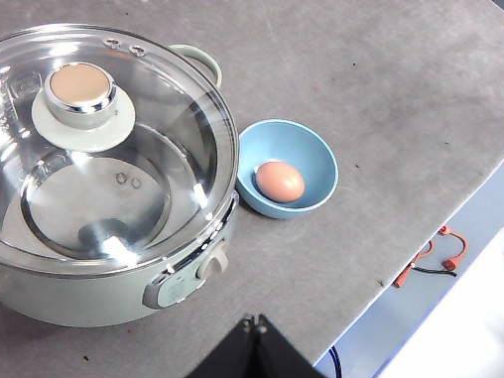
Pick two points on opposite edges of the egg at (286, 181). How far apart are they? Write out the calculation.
Real size ~ 5.3 cm
Opposite edges: (256, 181), (304, 181)
Size in pixels = 304 - 256 = 48 px
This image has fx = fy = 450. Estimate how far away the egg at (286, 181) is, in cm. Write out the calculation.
Depth = focal length * real size / size in pixels = 450 * 5.3 / 48 = 49.7 cm
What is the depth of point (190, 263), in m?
0.34
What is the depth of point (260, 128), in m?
0.50
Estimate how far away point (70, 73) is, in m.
0.30
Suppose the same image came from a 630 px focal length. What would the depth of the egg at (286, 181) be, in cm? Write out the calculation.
Depth = focal length * real size / size in pixels = 630 * 5.3 / 48 = 69.6 cm
